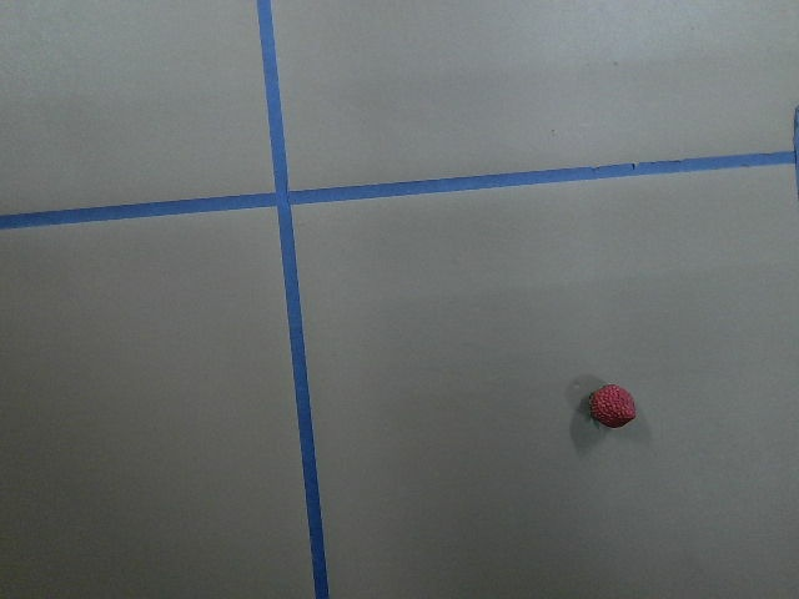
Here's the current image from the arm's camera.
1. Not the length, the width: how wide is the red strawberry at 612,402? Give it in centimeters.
The true width of the red strawberry at 612,402 is 3.1 cm.
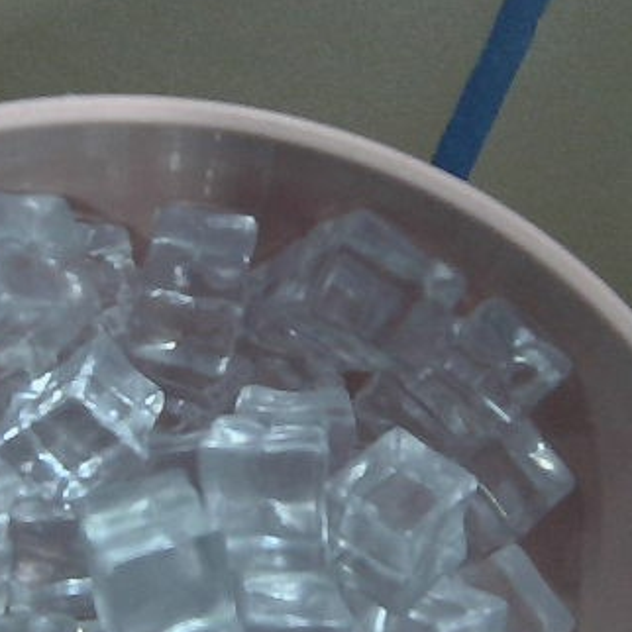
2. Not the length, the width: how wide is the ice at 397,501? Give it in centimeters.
The true width of the ice at 397,501 is 2.9 cm.
